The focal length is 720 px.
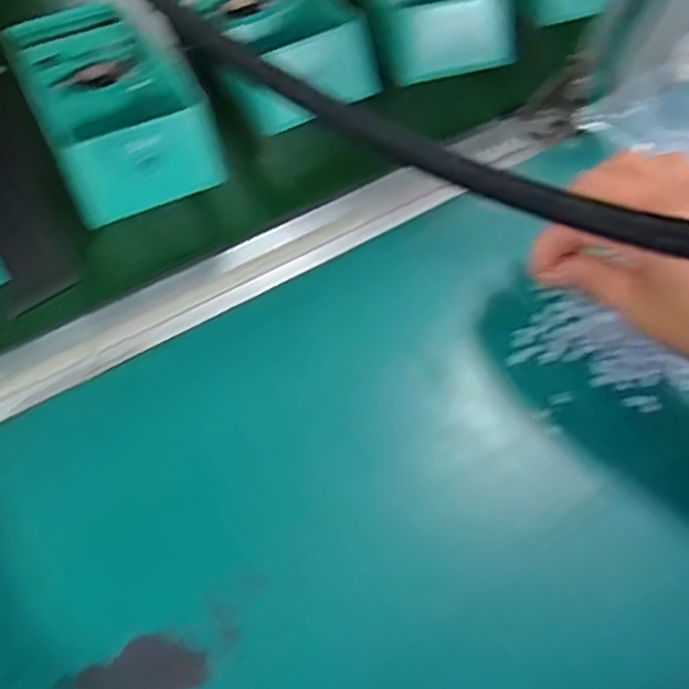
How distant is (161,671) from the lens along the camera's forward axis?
31.8 centimetres

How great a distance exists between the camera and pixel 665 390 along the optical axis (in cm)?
40.3

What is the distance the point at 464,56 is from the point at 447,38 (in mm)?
17

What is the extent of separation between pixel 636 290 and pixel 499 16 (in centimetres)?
22.9

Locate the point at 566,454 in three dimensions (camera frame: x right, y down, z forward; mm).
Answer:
(119, 59, 398)

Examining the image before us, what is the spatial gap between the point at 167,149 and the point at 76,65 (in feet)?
0.39

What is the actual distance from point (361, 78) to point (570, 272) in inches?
7.44

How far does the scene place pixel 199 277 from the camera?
0.41 meters

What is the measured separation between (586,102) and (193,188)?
0.845 ft

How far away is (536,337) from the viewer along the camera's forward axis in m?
0.41

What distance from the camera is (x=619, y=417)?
0.40 m

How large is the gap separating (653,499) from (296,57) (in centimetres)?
33.1

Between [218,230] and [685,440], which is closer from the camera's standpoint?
[685,440]

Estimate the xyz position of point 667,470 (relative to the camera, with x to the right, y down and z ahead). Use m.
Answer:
(0.168, 0.066, 0.389)

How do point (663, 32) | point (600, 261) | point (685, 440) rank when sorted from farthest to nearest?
point (663, 32)
point (685, 440)
point (600, 261)

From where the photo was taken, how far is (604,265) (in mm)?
355

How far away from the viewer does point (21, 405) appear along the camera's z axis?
0.36 metres

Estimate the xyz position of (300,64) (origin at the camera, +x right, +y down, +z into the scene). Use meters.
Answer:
(-0.028, -0.179, 0.453)

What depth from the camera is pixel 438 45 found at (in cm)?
46.8

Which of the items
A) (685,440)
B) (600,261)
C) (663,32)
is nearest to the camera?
(600,261)

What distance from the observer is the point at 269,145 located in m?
0.46

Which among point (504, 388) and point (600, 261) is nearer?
point (600, 261)

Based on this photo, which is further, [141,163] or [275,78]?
[275,78]
